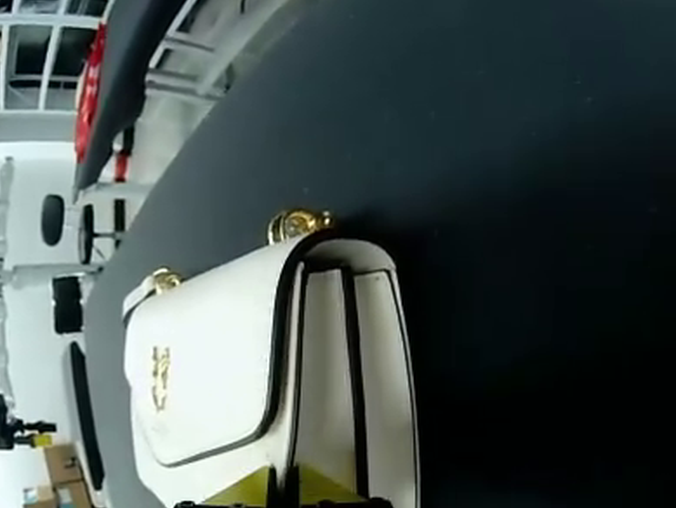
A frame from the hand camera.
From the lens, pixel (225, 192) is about 24 cm away.
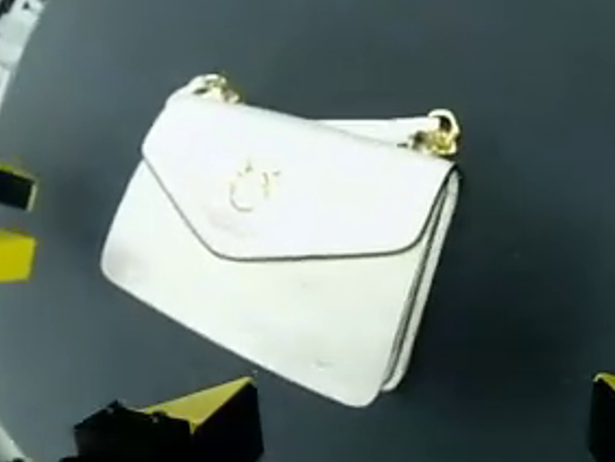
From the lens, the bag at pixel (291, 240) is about 23 cm away.
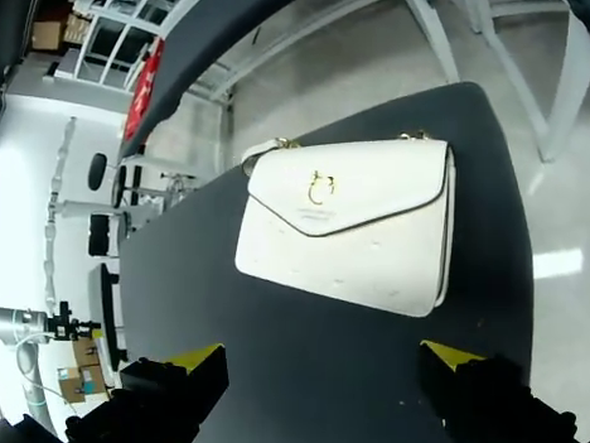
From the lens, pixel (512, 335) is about 15 cm away.
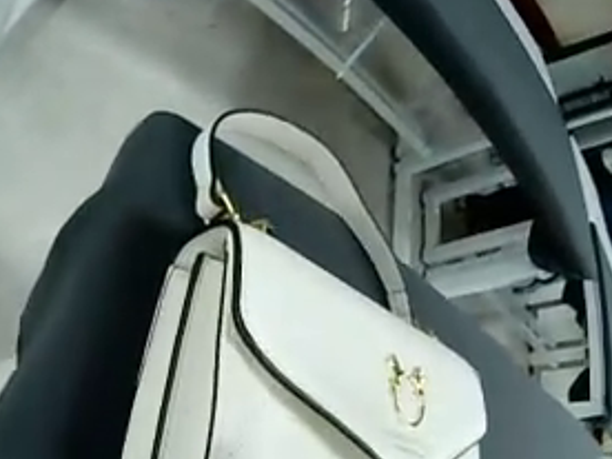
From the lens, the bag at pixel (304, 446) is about 15 cm away.
